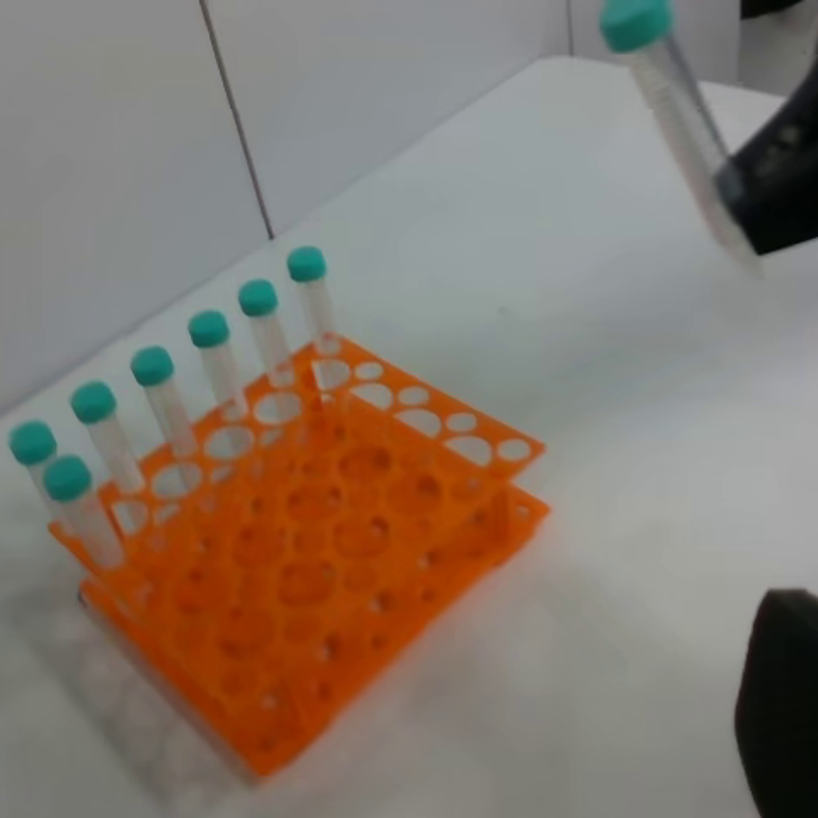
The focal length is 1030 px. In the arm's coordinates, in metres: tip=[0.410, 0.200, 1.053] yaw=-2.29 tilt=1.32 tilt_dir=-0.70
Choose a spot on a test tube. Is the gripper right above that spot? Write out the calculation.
Test tube: at (82, 527)
Spot straight below the gripper: below the image
Gap right in the image ≈ -0.111 m
Gap up in the image ≈ 0.213 m
Image right, in the arm's axes = (cos(yaw), sin(yaw)) = (cos(-2.29), sin(-2.29)) = (-0.659, -0.752)
Image up, in the arm's axes = (-sin(yaw), cos(yaw)) = (0.752, -0.659)
Move = gap right * image right + gap up * image up = -0.111 * (-0.659, -0.752) + 0.213 * (0.752, -0.659) = (0.233, -0.057) m
Goal = tip + move = (0.410, 0.200) + (0.233, -0.057) = (0.643, 0.143) m
Length of the move = sqrt(0.233^2 + (-0.057)^2) = 0.240 m
Lined up (within 0.02 m)? 0.240 >= 0.02, so no
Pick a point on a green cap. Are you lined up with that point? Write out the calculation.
Green cap: at (33, 443)
Spot straight below the gripper: below the image
Gap right in the image ≈ -0.139 m
Gap up in the image ≈ 0.261 m
Image right, in the arm's axes = (cos(yaw), sin(yaw)) = (cos(-2.29), sin(-2.29)) = (-0.659, -0.752)
Image up, in the arm's axes = (-sin(yaw), cos(yaw)) = (0.752, -0.659)
Move = gap right * image right + gap up * image up = -0.139 * (-0.659, -0.752) + 0.261 * (0.752, -0.659) = (0.288, -0.067) m
Goal = tip + move = (0.410, 0.200) + (0.288, -0.067) = (0.698, 0.133) m
Length of the move = sqrt(0.288^2 + (-0.067)^2) = 0.296 m
Lined up (within 0.02 m)? 0.296 >= 0.02, so no
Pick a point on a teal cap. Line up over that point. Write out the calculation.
Teal cap: at (150, 365)
Spot straight below the gripper: below the image
Gap right in the image ≈ -0.095 m
Gap up in the image ≈ 0.310 m
Image right, in the arm's axes = (cos(yaw), sin(yaw)) = (cos(-2.29), sin(-2.29)) = (-0.659, -0.752)
Image up, in the arm's axes = (-sin(yaw), cos(yaw)) = (0.752, -0.659)
Move = gap right * image right + gap up * image up = -0.095 * (-0.659, -0.752) + 0.310 * (0.752, -0.659) = (0.296, -0.133) m
Goal = tip + move = (0.410, 0.200) + (0.296, -0.133) = (0.706, 0.067) m
Length of the move = sqrt(0.296^2 + (-0.133)^2) = 0.325 m
Lined up to begin with (within 0.02 m)? 0.325 >= 0.02, so no
